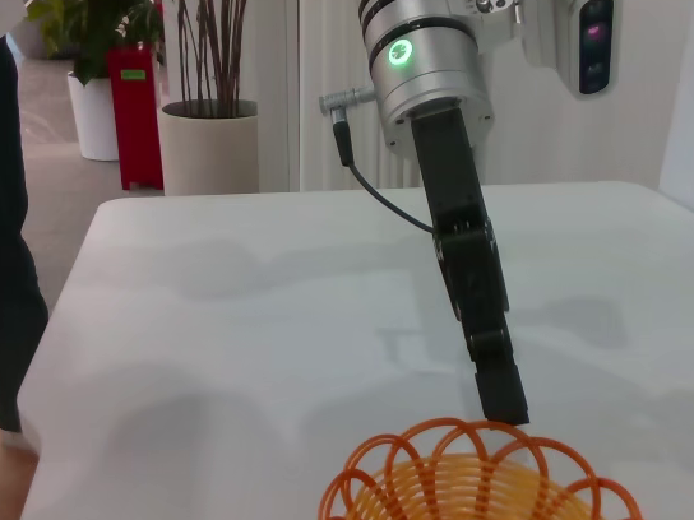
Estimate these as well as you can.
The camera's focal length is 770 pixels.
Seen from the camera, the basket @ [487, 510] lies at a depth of 0.338 metres.
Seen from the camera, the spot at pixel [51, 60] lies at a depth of 3.971 metres.
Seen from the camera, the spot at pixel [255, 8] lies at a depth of 1.919 metres.
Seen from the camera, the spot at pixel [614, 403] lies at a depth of 0.445 metres.
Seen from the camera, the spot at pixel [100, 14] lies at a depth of 2.434 metres.
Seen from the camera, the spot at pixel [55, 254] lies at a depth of 2.126 metres.
